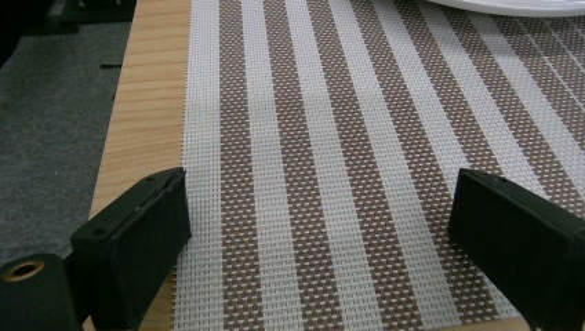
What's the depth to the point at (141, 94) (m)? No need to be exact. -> around 0.13 m
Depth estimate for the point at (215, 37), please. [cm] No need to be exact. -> around 14 cm
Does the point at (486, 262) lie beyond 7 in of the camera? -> no
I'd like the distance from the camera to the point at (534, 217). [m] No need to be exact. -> around 0.06 m
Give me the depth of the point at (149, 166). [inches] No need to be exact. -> around 4 in
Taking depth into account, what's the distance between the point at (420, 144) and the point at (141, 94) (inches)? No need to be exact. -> around 5 in
